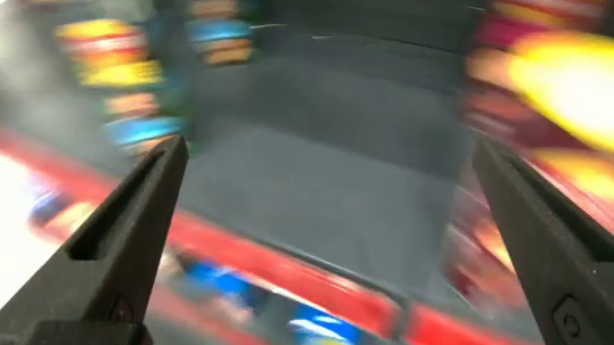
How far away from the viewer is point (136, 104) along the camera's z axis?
15.03 inches

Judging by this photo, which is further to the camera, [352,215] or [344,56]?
[344,56]

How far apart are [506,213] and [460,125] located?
35.8cm

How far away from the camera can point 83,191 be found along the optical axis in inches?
15.98

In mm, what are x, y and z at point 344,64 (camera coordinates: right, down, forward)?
(52, -149, 507)

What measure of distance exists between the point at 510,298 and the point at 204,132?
0.359 m

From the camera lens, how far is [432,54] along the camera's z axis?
0.471m

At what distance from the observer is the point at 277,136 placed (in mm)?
444

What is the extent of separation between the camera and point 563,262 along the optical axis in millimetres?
81

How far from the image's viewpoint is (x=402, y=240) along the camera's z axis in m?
0.354

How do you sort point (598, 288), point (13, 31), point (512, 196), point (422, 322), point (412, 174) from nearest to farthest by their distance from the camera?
1. point (598, 288)
2. point (512, 196)
3. point (422, 322)
4. point (412, 174)
5. point (13, 31)

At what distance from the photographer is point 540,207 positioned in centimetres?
9.2

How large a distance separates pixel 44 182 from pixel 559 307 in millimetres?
494

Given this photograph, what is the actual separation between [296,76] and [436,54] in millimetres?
183

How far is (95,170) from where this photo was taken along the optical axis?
42.2 cm

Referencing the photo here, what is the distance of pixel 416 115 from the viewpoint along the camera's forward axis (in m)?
0.449

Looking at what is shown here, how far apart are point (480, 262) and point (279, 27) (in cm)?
41.2

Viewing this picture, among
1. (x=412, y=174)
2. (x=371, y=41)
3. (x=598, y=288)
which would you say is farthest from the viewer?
(x=371, y=41)

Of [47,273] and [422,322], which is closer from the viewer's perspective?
[47,273]

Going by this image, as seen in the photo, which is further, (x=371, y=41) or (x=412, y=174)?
(x=371, y=41)

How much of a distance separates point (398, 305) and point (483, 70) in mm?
280

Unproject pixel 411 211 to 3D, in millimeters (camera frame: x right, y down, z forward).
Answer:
(104, 38, 372)

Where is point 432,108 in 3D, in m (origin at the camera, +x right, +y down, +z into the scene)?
(0.153, -0.078, 0.453)
